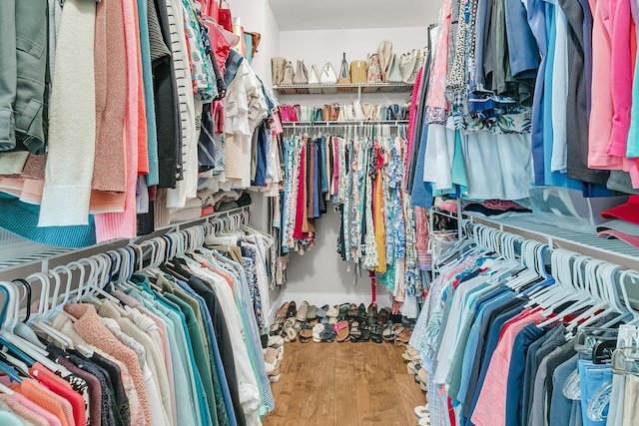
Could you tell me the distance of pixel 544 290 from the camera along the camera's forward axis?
1.10 meters

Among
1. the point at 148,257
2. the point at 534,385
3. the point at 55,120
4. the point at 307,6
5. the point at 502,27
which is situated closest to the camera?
the point at 55,120

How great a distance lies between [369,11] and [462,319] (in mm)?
2850

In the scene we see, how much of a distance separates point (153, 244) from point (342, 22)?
2904 mm

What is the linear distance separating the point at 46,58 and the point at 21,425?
1.97 feet

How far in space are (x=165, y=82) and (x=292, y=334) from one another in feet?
8.16

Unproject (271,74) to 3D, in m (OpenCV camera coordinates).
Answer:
(-0.42, -1.19, 3.22)

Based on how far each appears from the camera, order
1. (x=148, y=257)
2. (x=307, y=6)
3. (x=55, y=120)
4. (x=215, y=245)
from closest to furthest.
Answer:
(x=55, y=120)
(x=148, y=257)
(x=215, y=245)
(x=307, y=6)

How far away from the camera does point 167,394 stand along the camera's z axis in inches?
37.8

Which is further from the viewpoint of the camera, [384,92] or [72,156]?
[384,92]

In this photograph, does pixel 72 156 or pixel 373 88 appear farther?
pixel 373 88

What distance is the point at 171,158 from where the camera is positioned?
91cm

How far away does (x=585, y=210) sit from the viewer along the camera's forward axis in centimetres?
123

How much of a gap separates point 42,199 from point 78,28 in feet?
1.04

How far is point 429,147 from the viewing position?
63.2 inches

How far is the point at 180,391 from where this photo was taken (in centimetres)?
102

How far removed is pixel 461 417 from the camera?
1.19 metres

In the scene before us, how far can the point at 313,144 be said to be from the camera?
3066mm

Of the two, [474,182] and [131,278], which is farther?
[474,182]

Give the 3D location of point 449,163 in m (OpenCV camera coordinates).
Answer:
(0.54, -0.21, 1.55)

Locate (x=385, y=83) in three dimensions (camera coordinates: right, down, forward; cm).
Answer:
(56, -110, 318)

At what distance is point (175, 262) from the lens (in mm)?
1447

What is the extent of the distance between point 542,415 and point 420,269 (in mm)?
2067
